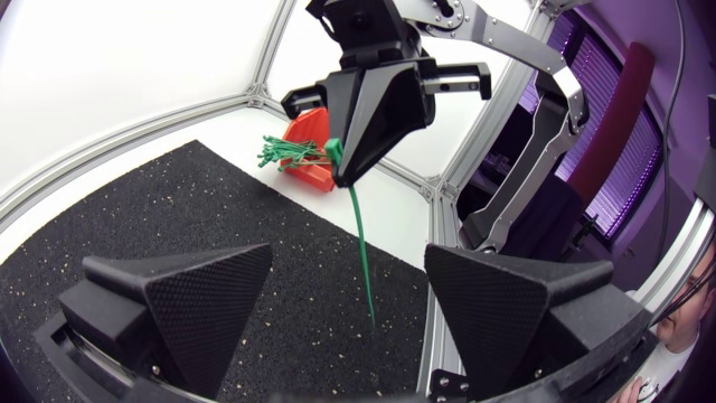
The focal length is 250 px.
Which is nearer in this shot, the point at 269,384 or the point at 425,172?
the point at 269,384

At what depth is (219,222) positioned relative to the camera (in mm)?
368

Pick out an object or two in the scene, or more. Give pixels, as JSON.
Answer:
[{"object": "tie", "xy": [360, 246]}]

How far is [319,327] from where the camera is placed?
0.298 m

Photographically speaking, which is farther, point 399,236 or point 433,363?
point 399,236

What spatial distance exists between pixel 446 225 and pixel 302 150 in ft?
1.321

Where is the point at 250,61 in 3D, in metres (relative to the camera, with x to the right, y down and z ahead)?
(-0.320, -0.400, 0.724)

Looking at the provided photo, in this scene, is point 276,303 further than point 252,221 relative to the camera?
No

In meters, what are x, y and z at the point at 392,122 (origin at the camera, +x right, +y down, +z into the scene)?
(0.031, -0.041, 0.168)

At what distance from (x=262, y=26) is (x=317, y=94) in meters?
0.682

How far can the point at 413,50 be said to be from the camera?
0.608ft

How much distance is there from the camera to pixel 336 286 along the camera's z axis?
36.7cm

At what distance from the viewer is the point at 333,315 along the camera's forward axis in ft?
1.058

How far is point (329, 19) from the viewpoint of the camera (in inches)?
6.06

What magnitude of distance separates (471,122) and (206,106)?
769mm

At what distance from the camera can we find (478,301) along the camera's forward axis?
0.063 meters

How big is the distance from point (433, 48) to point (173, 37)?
681 mm

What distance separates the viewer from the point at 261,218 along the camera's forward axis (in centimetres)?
41.5
